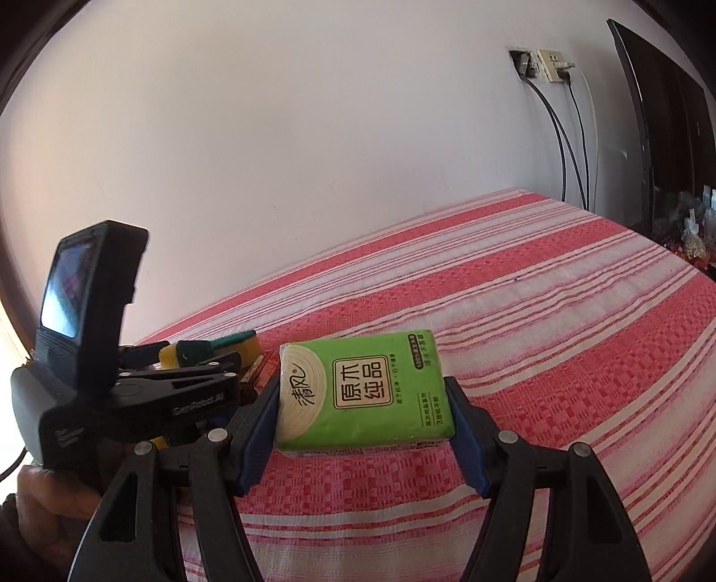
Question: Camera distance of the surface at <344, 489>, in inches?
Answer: ~5.3 inches

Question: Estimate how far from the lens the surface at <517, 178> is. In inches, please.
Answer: ~18.9 inches

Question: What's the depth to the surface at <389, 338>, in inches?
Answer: ~5.0 inches

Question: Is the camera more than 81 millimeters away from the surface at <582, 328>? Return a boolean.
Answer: true

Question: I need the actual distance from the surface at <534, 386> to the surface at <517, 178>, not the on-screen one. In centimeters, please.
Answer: ~52.3 centimeters

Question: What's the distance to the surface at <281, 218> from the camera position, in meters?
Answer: ~0.495 meters

